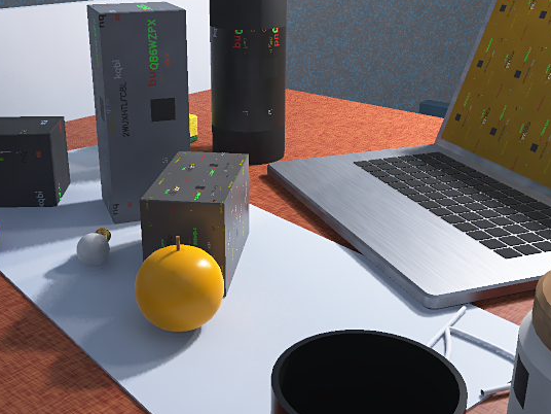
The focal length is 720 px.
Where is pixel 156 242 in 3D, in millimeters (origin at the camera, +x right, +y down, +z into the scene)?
(-88, 26, 532)

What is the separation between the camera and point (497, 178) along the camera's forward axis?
76.4 cm

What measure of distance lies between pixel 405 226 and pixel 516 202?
12.9 cm

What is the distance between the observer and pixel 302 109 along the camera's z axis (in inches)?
43.03

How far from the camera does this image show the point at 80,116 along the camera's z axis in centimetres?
113.2

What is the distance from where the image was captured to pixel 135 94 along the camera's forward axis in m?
0.634

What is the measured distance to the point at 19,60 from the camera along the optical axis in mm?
1027

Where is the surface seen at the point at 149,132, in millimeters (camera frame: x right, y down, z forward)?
(-114, -68, 651)

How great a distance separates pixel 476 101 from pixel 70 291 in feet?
1.684

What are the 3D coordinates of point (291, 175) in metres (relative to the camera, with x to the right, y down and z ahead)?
(0.017, -0.033, 0.767)

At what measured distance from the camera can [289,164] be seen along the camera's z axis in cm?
80.3

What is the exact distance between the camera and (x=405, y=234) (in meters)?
0.626

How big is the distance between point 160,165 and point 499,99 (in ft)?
1.259

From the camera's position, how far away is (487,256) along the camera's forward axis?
0.586 meters

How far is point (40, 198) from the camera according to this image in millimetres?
704
